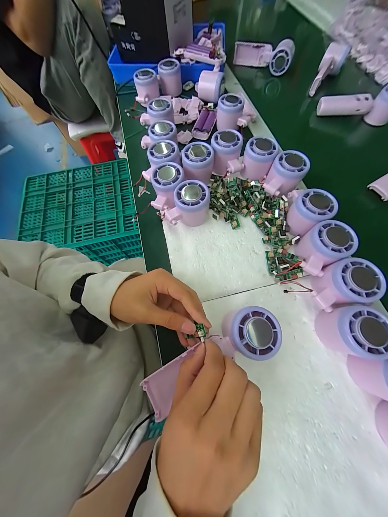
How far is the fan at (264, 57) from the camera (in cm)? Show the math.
Edge pixels: (233, 59), (293, 56)
Actual size ≈ 17.4 cm
Size in the image = √((293 − 233)² + (59 − 56)²) = 60 px
Focal length ≈ 170 px
Depth = focal length × actual size ÷ size in the image = 170 × 17.4 ÷ 60 = 49.3 cm
